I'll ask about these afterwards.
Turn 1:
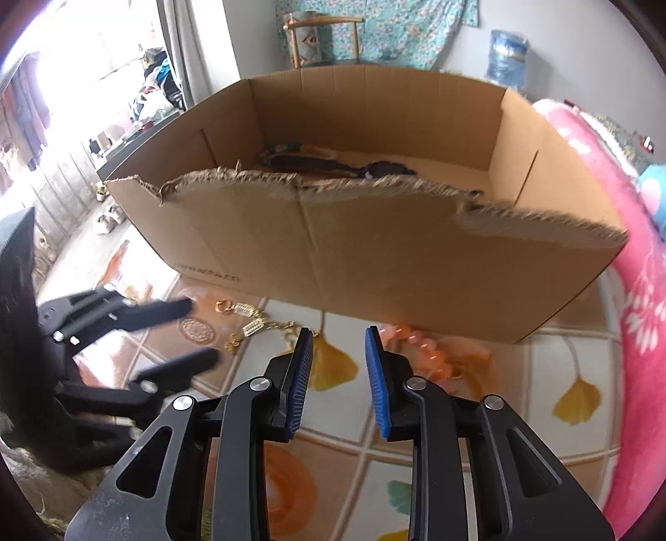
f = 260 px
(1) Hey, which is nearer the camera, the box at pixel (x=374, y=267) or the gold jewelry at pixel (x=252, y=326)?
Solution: The box.
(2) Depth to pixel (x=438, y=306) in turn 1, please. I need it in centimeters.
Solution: 13.9 cm.
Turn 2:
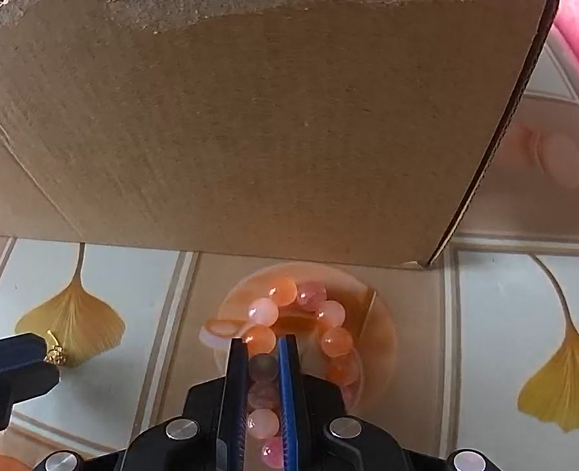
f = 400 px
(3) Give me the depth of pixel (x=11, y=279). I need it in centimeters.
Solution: 15.3 cm.
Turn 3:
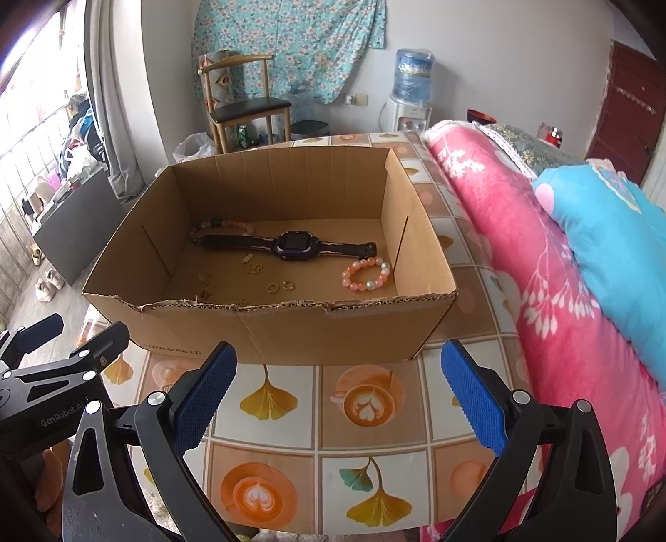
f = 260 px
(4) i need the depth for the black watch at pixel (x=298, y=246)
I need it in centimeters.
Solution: 31.4 cm.
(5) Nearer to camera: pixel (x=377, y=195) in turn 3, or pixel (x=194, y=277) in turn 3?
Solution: Pixel (x=194, y=277) in turn 3.
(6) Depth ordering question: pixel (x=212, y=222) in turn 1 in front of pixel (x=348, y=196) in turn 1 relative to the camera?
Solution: No.
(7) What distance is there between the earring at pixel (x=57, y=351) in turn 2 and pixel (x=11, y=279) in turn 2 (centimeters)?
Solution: 5.0 cm.
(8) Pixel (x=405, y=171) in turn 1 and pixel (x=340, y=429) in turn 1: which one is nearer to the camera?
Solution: Pixel (x=340, y=429) in turn 1.
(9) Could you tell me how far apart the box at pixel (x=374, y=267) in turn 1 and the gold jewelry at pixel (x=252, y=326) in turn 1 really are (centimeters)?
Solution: 10.8 cm.
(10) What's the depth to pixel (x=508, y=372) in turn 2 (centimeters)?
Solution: 12.1 cm.
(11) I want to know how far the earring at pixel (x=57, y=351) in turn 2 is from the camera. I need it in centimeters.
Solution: 13.3 cm.
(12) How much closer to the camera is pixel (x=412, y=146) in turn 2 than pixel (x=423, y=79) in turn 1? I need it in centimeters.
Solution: 10.6 cm.
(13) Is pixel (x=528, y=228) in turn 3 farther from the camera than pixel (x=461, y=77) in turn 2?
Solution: Yes.
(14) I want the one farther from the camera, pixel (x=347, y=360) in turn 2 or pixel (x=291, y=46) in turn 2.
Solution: Pixel (x=347, y=360) in turn 2.
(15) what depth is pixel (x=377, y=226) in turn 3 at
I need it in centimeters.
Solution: 36.8 cm.
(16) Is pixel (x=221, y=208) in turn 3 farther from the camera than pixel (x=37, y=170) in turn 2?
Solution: Yes.
